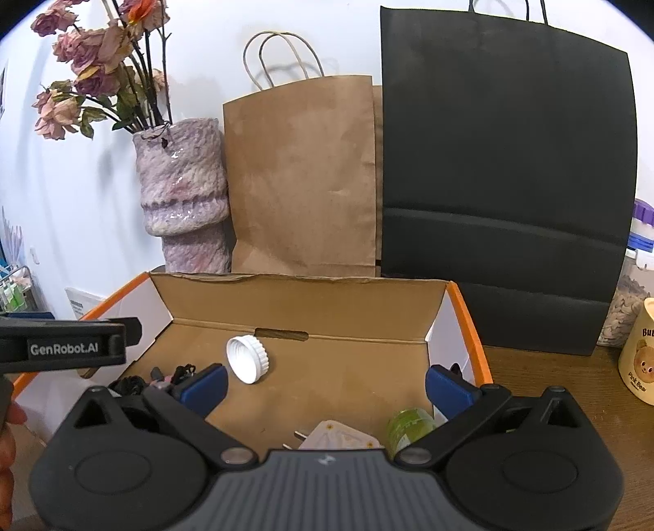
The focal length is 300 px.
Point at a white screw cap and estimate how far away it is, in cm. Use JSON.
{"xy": [248, 360], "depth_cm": 24.3}
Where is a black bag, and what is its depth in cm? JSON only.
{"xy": [503, 180], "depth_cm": 21.4}
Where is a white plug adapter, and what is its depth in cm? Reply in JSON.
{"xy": [335, 437], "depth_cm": 16.5}
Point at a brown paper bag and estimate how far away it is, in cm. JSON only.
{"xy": [303, 176], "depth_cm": 32.0}
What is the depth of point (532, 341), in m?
0.259
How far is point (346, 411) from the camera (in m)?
0.225
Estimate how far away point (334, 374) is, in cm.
26.2
